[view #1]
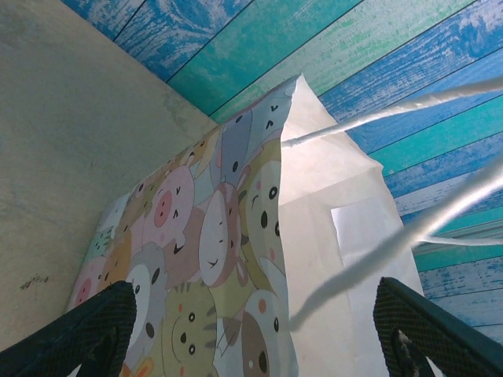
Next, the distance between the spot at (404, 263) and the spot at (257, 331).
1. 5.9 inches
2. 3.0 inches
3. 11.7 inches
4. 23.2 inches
1
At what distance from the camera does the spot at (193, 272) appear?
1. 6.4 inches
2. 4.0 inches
1
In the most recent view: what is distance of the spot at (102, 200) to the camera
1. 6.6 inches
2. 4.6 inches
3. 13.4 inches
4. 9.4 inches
3
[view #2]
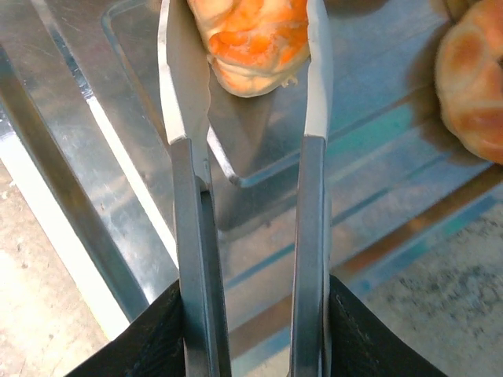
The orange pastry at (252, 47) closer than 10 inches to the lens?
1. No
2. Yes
2
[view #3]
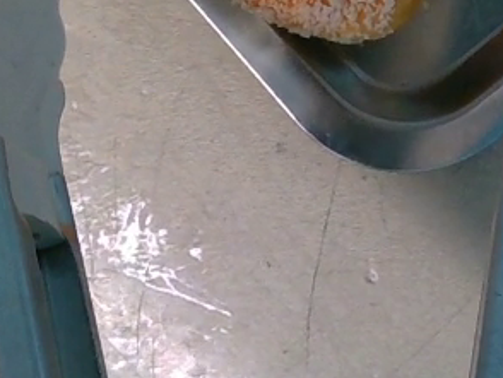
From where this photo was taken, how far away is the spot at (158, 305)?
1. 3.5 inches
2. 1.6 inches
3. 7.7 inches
3
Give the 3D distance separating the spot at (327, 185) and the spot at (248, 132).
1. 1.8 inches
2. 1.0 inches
2
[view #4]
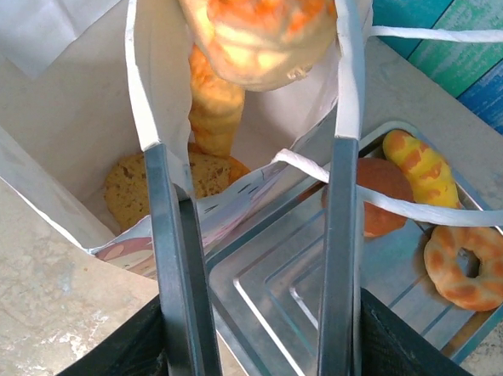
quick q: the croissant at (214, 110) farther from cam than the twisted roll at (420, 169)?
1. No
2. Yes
1
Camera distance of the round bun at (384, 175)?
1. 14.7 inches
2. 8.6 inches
1
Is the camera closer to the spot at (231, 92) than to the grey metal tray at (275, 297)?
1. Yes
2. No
1
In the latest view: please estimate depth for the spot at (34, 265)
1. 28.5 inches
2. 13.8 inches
2
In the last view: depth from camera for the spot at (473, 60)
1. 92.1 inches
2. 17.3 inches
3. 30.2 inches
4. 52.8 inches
2
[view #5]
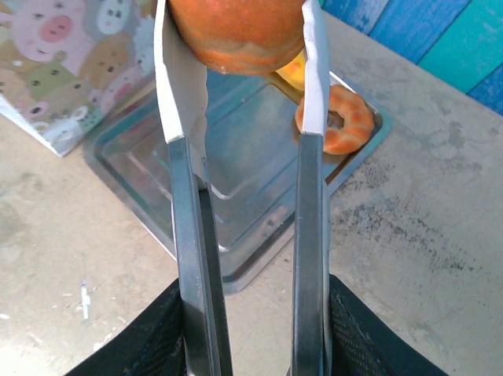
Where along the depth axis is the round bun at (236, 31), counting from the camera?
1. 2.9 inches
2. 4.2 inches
2
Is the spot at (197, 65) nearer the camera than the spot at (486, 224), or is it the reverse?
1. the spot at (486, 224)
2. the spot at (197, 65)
2
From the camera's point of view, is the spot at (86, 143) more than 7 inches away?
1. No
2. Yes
2
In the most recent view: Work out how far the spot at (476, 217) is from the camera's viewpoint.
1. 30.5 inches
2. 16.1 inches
2
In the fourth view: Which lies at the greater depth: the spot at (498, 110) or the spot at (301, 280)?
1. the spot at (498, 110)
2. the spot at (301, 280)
1
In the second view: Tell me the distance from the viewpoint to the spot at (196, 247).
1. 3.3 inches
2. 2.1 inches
1
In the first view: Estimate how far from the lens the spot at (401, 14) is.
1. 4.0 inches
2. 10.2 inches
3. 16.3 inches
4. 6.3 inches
3
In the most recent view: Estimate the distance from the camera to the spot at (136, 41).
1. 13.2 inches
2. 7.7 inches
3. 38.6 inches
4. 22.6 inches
1
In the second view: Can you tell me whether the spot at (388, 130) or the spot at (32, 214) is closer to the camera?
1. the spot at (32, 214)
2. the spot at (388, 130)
1
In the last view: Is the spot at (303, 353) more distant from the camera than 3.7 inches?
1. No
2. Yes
1
